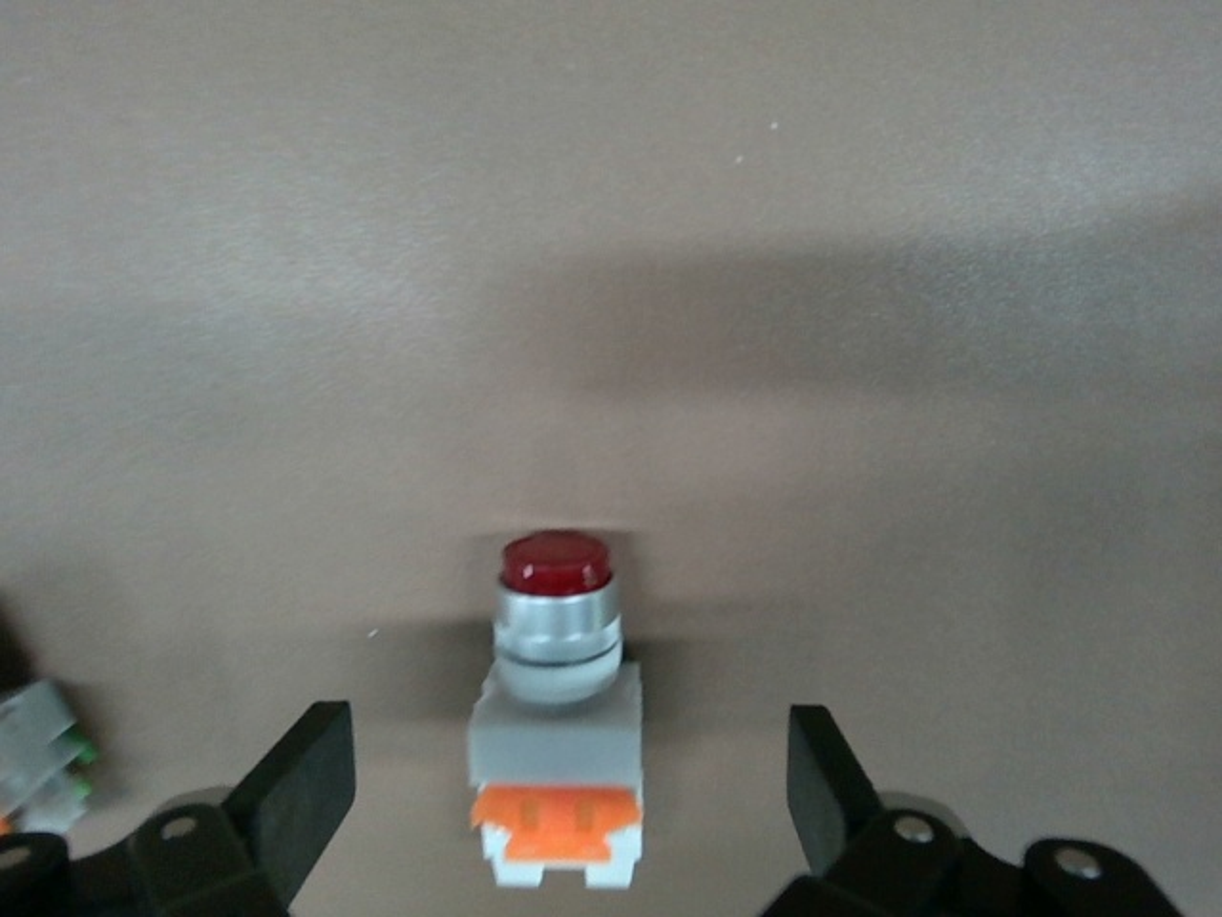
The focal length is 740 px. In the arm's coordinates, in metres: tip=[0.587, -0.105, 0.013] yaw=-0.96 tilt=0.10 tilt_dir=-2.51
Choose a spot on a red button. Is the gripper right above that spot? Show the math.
Red button: pixel (558, 717)
Going straight down, the gripper lands at: (570, 746)
Gap right in the image ≈ -0.003 m
Gap up in the image ≈ 0.010 m
Image right, in the arm's axes = (cos(yaw), sin(yaw)) = (cos(-0.96), sin(-0.96)) = (0.574, -0.819)
Image up, in the arm's axes = (-sin(yaw), cos(yaw)) = (0.819, 0.574)
Move = gap right · image right + gap up · image up = -0.003 · (0.574, -0.819) + 0.010 · (0.819, 0.574) = (0.006, 0.008) m
New position = tip + move = (0.587, -0.105) + (0.006, 0.008) = (0.593, -0.097) m
Length of the move = √(0.006² + 0.008²) = 0.010 m
Lined up (within 0.02 m)? 0.010 < 0.02, so yes
